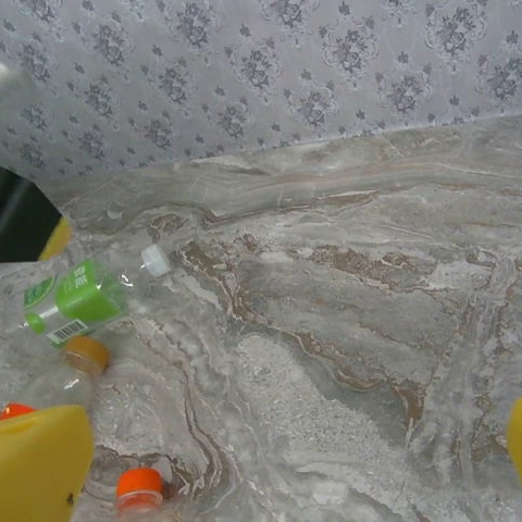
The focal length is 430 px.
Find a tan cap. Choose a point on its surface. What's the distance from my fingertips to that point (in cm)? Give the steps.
Where the fingertips would meet: pixel (299, 422), depth ≈ 9.3 cm
Tan cap: pixel (84, 347), depth ≈ 37.5 cm
Forward = object depth − fingertip depth = 37.5 − 9.3 = 28.2 cm
Right of the fingertips ≈ -18.8 cm
Down from the fingertips ≈ 4.1 cm
Total distance = √(forward² + right² + down²) = √(28.2² + (-18.8)² + 4.1²) = 34.1 cm
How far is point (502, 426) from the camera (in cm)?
28.6
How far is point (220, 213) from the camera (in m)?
0.51
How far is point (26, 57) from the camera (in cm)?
54.5
